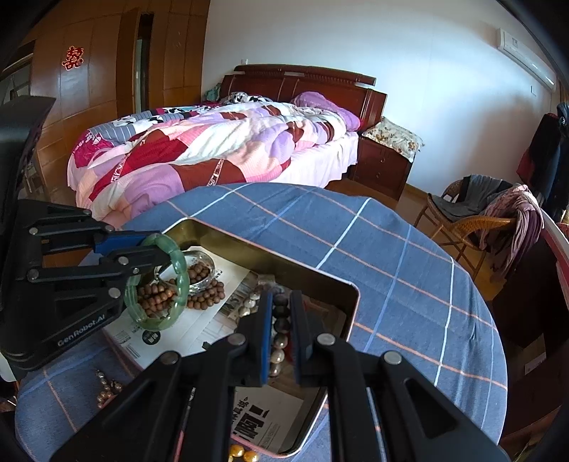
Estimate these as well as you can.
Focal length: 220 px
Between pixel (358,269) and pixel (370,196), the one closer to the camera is pixel (358,269).
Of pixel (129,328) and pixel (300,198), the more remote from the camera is pixel (300,198).
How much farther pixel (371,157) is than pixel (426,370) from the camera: 157.6 cm.
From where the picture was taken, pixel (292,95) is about 193.2 cm away.
